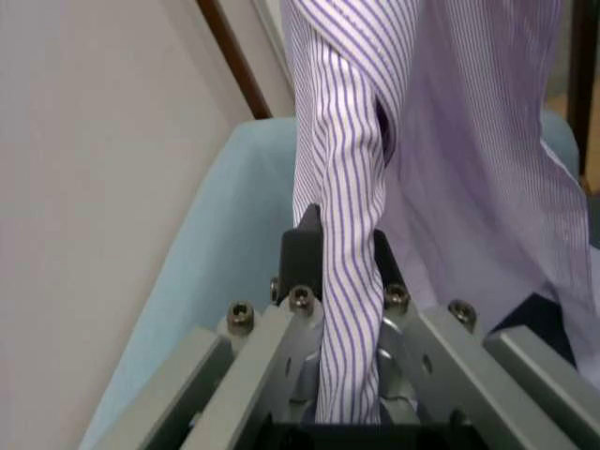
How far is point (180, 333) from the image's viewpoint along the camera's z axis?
1.486ft

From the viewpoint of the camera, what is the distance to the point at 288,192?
0.758 m

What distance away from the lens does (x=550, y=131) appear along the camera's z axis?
563mm

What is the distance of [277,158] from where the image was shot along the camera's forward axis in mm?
717
